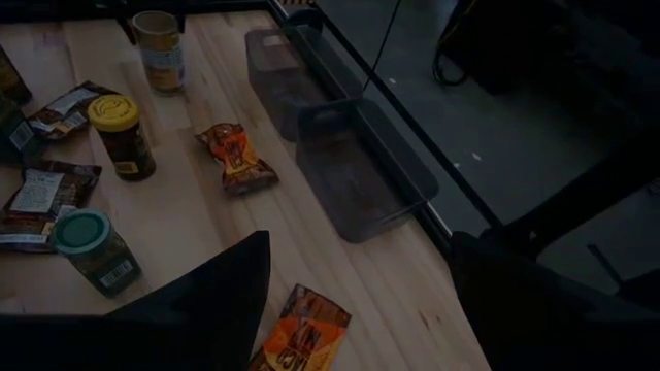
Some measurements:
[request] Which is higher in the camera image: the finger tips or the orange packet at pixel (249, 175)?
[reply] The orange packet at pixel (249, 175)
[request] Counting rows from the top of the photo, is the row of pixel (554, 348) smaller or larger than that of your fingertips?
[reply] Larger
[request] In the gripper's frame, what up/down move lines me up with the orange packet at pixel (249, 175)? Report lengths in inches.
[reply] Down by 3.6 inches
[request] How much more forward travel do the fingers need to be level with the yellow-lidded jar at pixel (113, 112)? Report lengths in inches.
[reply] 10.8 inches
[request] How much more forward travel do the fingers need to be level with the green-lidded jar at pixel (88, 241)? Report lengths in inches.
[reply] 6.0 inches
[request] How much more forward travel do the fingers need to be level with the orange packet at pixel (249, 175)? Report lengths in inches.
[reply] 13.7 inches
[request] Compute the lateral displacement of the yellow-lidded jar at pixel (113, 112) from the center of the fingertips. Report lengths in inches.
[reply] Left by 9.9 inches
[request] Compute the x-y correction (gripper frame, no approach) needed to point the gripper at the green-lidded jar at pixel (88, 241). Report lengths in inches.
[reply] Left by 8.6 inches, down by 3.4 inches
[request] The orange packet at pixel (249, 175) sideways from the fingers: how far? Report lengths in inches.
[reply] Left by 5.0 inches
